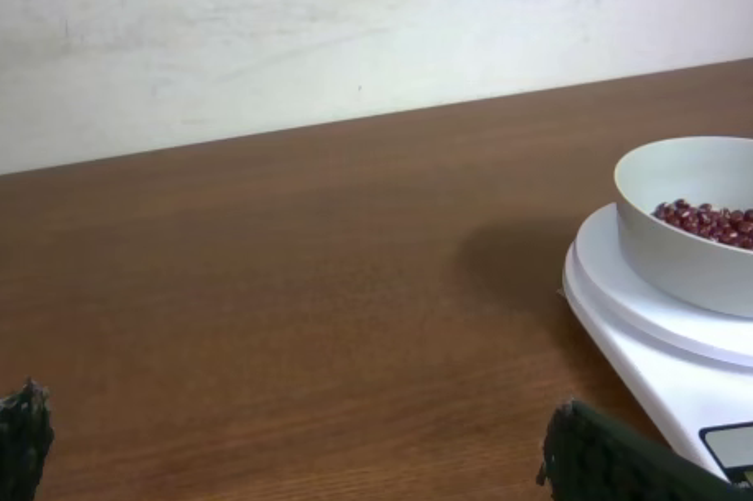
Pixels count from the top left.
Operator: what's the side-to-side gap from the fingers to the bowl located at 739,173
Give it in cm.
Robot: 25.0 cm right
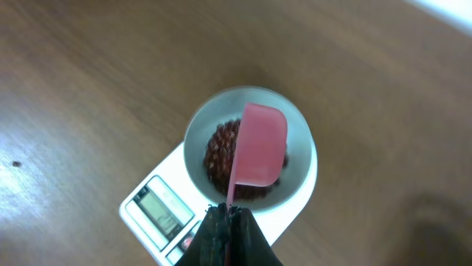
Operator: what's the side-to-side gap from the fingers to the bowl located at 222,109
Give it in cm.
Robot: 1.3 cm left
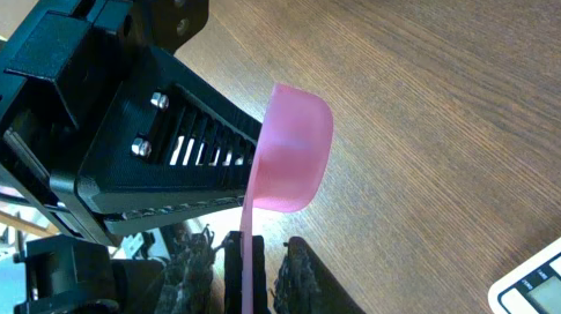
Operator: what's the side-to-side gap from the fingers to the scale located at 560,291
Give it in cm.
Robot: 17.9 cm right
